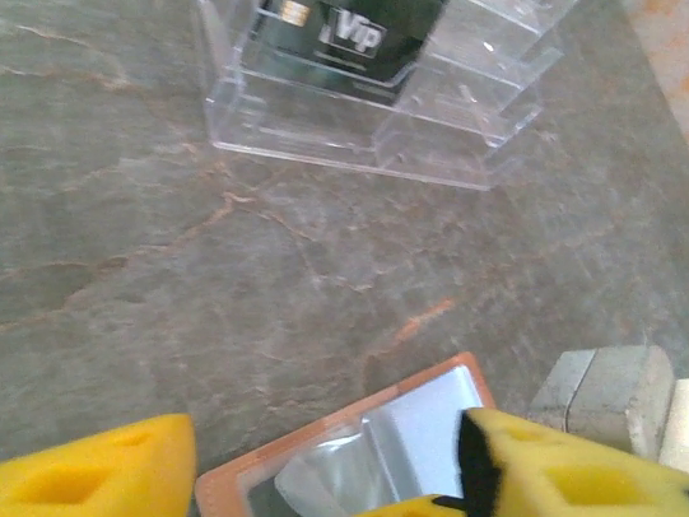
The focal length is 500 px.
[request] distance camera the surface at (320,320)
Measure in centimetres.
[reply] 22.3 cm
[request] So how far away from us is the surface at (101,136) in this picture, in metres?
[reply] 0.190 m
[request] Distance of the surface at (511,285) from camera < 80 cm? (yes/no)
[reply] Yes
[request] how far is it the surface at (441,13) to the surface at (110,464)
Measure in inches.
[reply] 9.4 in
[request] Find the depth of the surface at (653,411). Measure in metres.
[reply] 0.108 m
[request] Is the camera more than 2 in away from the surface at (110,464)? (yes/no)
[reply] Yes
